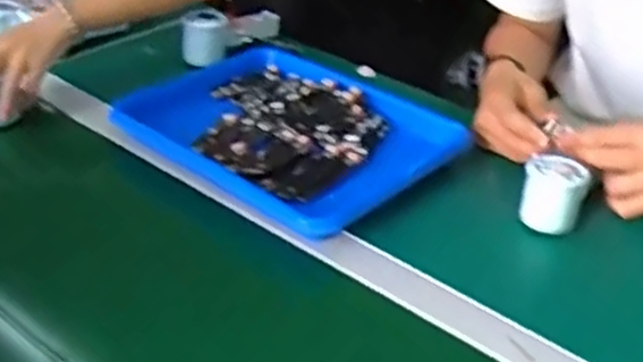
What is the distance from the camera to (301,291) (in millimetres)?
1366

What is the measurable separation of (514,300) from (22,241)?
2.196ft

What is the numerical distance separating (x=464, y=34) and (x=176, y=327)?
1039mm

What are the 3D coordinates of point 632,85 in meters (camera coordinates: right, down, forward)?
(0.394, -0.121, 1.091)

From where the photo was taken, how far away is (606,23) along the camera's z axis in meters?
1.080

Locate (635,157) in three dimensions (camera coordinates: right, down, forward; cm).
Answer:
(30.3, -2.3, 82.8)

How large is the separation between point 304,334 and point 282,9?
0.519m

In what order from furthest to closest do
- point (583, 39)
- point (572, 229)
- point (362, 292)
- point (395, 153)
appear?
point (362, 292)
point (583, 39)
point (395, 153)
point (572, 229)

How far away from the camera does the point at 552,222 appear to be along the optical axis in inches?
32.87

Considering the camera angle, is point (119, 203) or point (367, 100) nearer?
point (367, 100)

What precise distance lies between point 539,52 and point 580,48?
8.0 cm

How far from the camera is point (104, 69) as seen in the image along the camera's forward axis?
110.7 cm

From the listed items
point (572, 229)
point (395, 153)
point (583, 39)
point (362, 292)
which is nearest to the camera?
point (572, 229)

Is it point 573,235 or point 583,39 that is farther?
point 583,39

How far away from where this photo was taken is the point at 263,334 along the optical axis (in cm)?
142.0

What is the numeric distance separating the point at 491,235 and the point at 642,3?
1.247 feet

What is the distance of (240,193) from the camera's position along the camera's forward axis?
0.870 m

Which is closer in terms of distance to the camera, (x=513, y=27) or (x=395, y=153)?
(x=395, y=153)

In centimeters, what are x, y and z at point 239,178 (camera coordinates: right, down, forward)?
(-8.2, -0.2, 88.2)

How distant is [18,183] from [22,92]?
12.6cm

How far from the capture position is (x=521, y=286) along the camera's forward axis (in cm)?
86.5

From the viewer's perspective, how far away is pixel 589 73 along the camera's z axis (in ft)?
3.714

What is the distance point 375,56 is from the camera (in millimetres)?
1445
